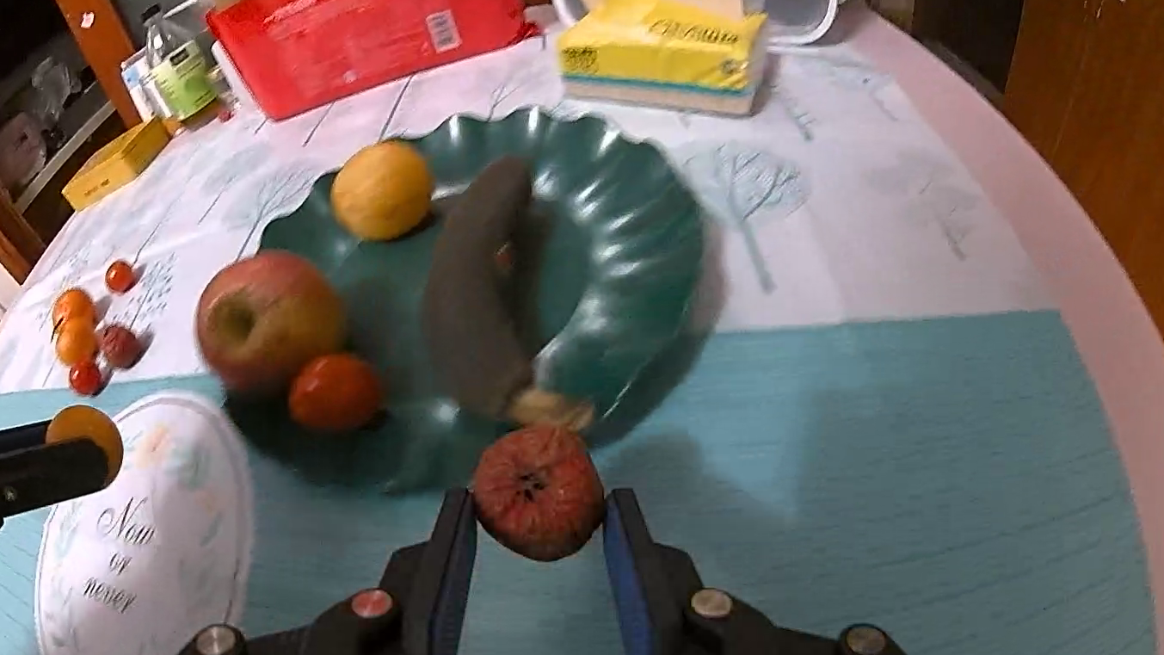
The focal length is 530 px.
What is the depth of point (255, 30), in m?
0.363
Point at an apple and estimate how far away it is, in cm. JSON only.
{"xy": [268, 321], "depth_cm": 18.7}
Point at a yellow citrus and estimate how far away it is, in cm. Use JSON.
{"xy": [383, 192], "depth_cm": 25.1}
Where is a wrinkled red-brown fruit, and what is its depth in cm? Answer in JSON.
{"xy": [537, 491], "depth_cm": 11.2}
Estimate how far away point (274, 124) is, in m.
0.468
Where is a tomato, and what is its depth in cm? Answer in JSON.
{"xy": [334, 389], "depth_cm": 18.9}
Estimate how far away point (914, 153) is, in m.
0.256
